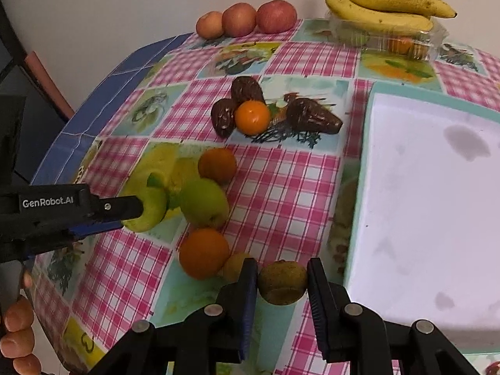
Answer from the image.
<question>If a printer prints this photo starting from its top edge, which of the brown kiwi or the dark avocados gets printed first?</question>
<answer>The dark avocados</answer>
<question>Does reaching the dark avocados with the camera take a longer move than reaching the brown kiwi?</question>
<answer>Yes</answer>
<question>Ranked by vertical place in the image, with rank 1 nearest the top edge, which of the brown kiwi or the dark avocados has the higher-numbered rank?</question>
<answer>The brown kiwi</answer>
